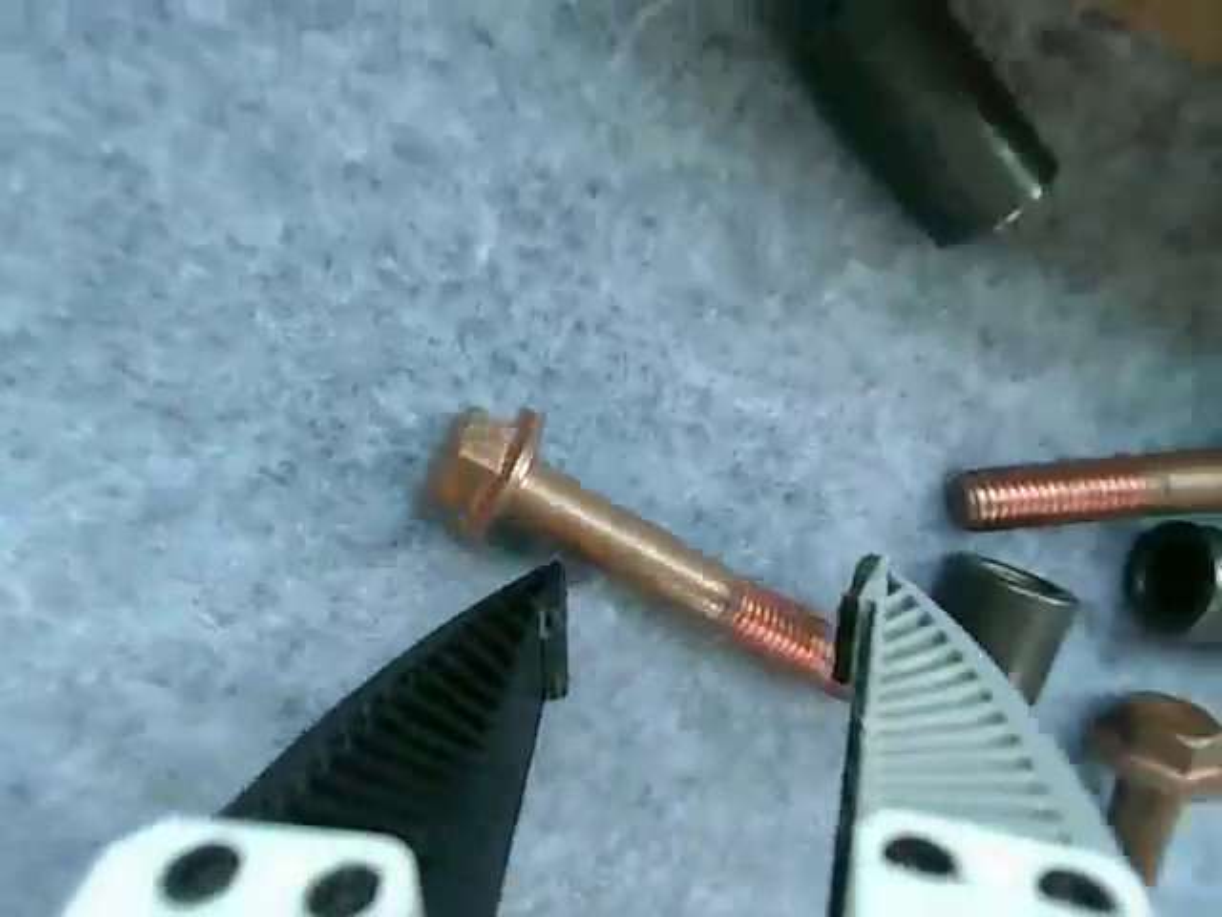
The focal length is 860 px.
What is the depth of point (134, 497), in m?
0.118
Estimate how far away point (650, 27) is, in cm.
11.3
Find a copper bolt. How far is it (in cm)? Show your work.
Location: (611, 545)
Edge pixels: (444, 447), (816, 611)
Size in pixels = √((816 - 444)² + (611 - 447)²) = 407 px
Real size ≈ 6.2 cm
Depth = focal length · real size / size in pixels = 860 · 6.2 / 407 = 13.1 cm
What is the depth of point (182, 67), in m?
0.107
